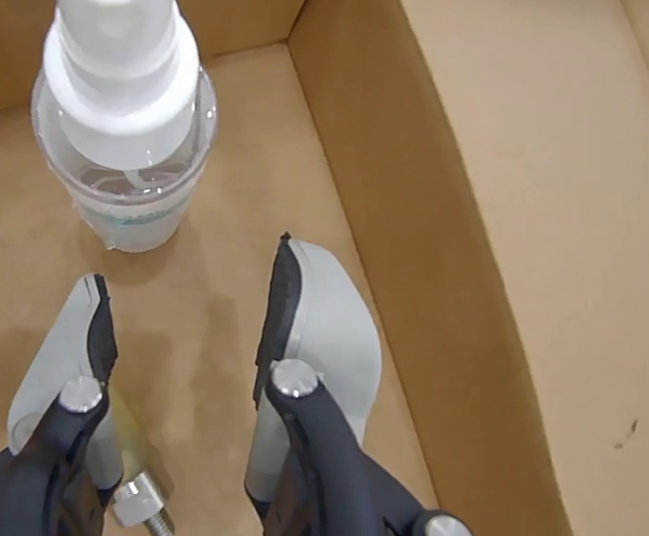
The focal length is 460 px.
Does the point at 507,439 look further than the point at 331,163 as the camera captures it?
No

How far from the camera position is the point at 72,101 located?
6.7 centimetres

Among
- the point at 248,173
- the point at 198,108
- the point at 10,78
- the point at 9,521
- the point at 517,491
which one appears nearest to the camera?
the point at 9,521

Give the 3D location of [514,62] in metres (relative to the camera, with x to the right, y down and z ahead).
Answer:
(0.068, -0.075, 0.184)

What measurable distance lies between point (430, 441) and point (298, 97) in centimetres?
15.9

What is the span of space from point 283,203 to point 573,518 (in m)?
0.148

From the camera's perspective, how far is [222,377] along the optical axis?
18.3 cm

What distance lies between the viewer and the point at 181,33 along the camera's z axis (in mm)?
71

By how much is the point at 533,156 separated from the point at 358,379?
118mm

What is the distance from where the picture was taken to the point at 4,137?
15.9cm

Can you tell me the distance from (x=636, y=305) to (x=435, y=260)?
9.1 cm

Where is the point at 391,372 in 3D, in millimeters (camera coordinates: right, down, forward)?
(28, 46, 210)

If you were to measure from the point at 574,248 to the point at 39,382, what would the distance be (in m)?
0.177

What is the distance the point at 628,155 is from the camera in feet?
0.768

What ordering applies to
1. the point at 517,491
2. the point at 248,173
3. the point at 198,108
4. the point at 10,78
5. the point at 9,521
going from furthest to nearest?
the point at 248,173 > the point at 517,491 > the point at 10,78 > the point at 198,108 > the point at 9,521

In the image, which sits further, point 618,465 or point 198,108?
point 618,465

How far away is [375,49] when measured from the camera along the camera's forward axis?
0.537 ft

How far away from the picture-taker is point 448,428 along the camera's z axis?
192 millimetres

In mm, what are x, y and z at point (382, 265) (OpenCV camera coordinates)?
(22, -1, 198)

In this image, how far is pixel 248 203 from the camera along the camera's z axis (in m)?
0.194

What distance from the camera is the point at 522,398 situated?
157 millimetres

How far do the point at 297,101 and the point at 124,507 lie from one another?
181mm

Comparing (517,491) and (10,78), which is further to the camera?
(517,491)
